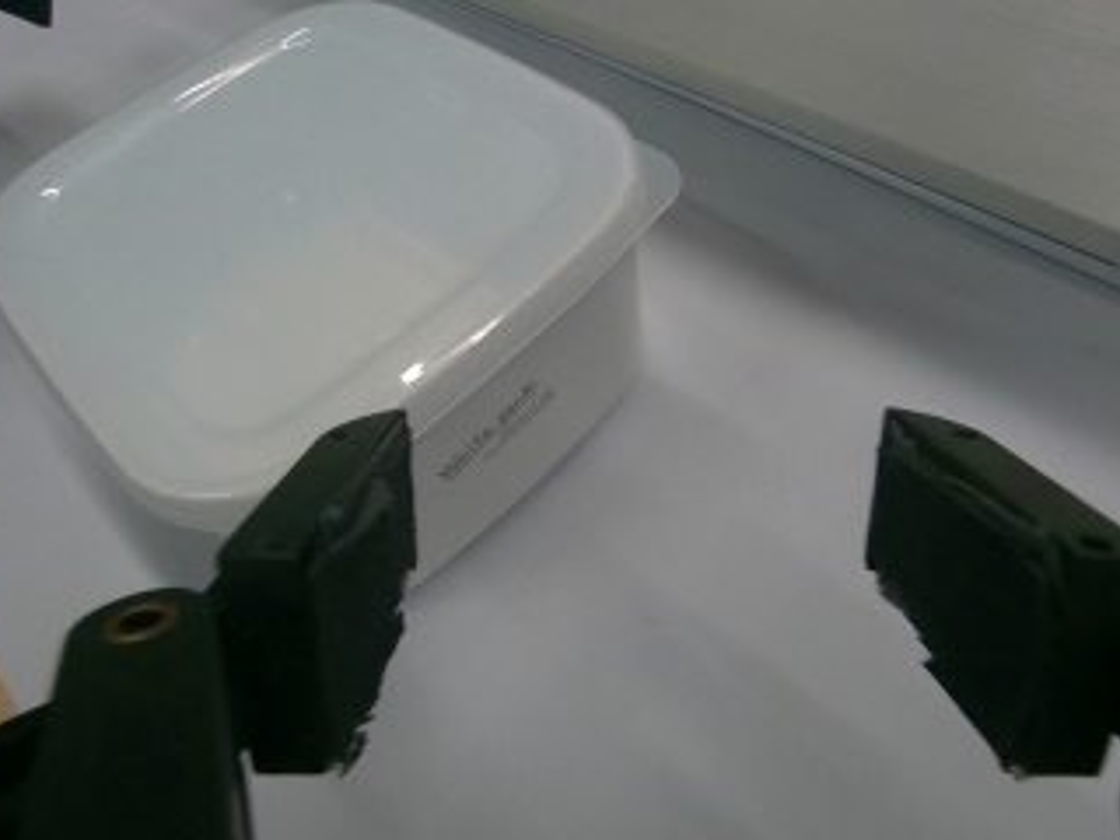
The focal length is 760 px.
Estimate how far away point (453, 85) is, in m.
0.17
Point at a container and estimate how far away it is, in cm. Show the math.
Location: (320, 246)
Opposite edges: (110, 459), (590, 103)
Apparent size = sqrt((590 - 110)^2 + (459 - 103)^2) = 598 px
Physical size: about 11.4 cm
Depth = focal length * physical size / apparent size = 760 * 11.4 / 598 = 14.5 cm
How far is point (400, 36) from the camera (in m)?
0.18
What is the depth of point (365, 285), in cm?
14.4
